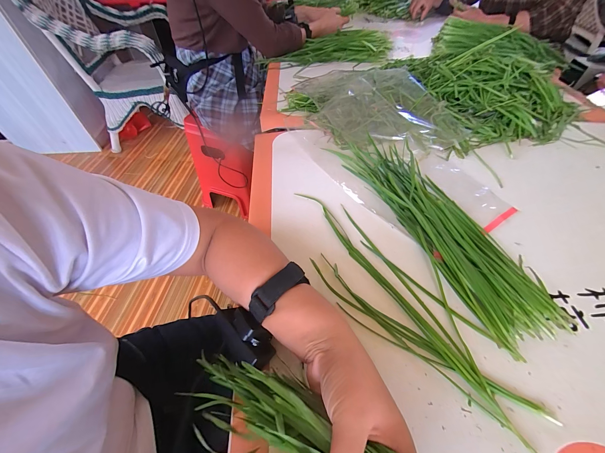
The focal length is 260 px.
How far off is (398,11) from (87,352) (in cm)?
133.5

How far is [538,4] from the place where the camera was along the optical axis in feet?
2.858

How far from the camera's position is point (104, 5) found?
4.297ft

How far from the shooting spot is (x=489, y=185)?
424mm

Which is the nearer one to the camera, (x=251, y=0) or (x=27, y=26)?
(x=251, y=0)

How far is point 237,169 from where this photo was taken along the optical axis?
111.1 cm

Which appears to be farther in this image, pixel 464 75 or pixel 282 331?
pixel 464 75

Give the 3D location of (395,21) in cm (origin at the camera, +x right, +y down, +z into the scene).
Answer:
(35.3, -77.7, 97.5)

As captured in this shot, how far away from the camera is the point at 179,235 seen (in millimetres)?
259

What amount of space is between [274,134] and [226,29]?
46.1 cm

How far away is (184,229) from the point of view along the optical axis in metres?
0.264

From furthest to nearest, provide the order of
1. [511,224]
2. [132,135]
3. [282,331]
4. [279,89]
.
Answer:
[132,135] → [279,89] → [511,224] → [282,331]

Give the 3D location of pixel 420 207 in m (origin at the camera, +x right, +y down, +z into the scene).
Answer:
(0.174, -0.028, 0.381)

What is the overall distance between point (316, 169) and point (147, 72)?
1.613 meters

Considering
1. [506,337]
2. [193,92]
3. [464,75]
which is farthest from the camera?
[193,92]

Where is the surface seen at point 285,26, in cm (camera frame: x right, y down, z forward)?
(-5.1, -60.2, 77.5)

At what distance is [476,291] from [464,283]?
1.5 cm

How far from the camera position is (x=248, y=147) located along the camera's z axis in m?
1.048

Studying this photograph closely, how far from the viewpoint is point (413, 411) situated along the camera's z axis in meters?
0.245

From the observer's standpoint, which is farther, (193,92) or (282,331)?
(193,92)

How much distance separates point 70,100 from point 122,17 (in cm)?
53.4

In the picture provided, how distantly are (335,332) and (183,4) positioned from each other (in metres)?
0.923

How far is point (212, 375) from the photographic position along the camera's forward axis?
26.1 centimetres
